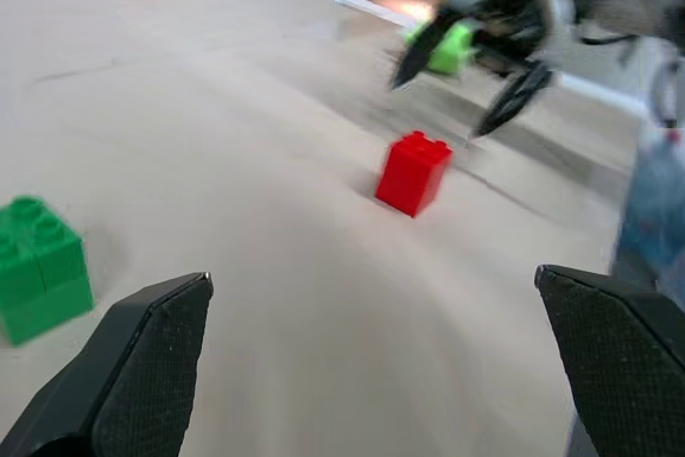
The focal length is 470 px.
Question: What's the depth of the red cube at x=414, y=173 in this frame? A rough figure will do. Tell me briefly.
Answer: Close to 28 centimeters.

Question: how wide the red cube at x=414, y=173 is? A rough figure will do. Tell me briefly.
Answer: Around 4 centimeters across.

Question: For this image, determine the depth of the green cube at x=21, y=264. A rough figure will do. Answer in a sentence.
Answer: The camera is 16 centimeters from the green cube at x=21, y=264.

